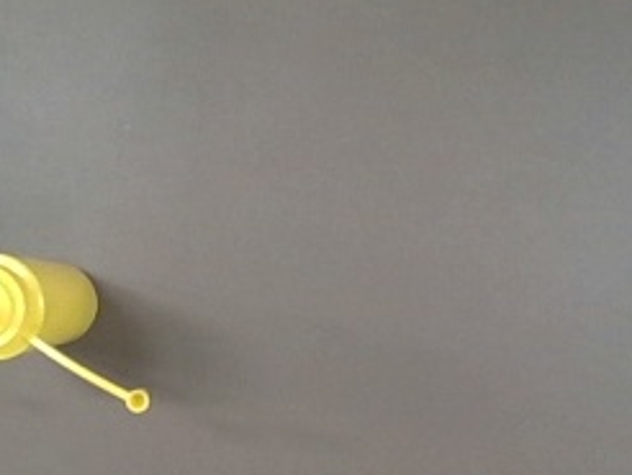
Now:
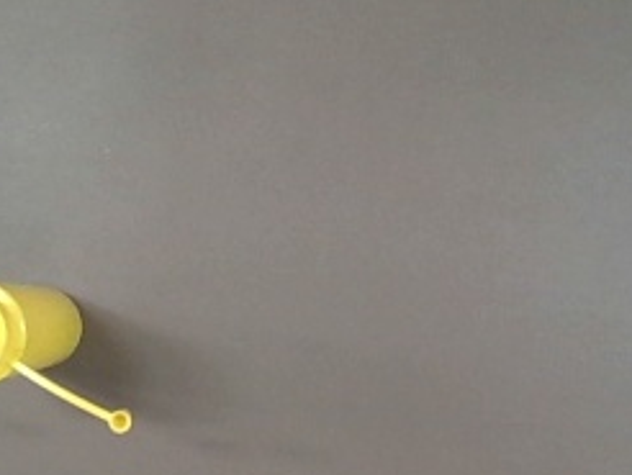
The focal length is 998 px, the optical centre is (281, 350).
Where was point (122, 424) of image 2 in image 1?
[139, 404]
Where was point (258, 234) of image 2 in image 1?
[278, 215]
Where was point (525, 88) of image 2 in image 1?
[554, 74]
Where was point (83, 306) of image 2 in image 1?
[99, 283]
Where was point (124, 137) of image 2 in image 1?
[145, 112]
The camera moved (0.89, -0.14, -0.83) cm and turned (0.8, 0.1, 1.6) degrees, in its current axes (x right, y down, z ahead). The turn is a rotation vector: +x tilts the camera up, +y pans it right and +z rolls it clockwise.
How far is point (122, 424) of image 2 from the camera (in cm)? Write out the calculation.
Match in image 1: (139, 404)
Lens distortion: small
Corrected for the turn = (139, 404) rotated by (-0.8, -0.1, -1.6) degrees = (139, 422)
Parallax in x = 139 - 122 = 17 px
Pixels from centre = 139 - 281 = -142 px
Depth = (focal length * move right - pixels from centre * move ahead) / parallax = (998 * 0.89 - (-142) * (-0.83)) / 17 = (888.22 - 117.86) / 17 = 770.36 / 17 = 45.3 cm
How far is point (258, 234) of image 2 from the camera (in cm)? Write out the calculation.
Match in image 1: (278, 215)
Lens distortion: small
Corrected for the turn = (278, 215) rotated by (-0.8, -0.1, -1.6) degrees = (273, 229)
Parallax in x = 273 - 258 = 15 px
Pixels from centre = 273 - 281 = -8 px
Depth = (focal length * move right - pixels from centre * move ahead) / parallax = (998 * 0.89 - (-8) * (-0.83)) / 15 = (888.22 - 6.64) / 15 = 881.58 / 15 = 58.8 cm
